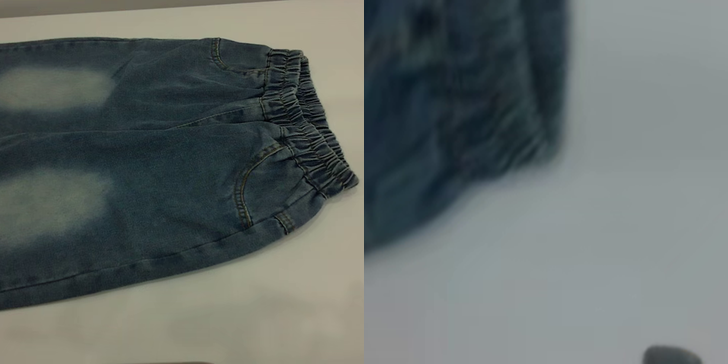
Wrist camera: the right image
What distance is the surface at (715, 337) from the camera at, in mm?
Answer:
Somewhere near 376 millimetres.
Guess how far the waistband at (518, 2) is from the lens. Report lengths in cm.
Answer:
About 42 centimetres.
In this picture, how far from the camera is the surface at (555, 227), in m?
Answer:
0.40 metres, roughly.
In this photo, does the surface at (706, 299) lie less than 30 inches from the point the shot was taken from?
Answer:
Yes
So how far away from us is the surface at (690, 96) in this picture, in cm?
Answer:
Roughly 41 centimetres.
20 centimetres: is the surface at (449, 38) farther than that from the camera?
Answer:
Yes
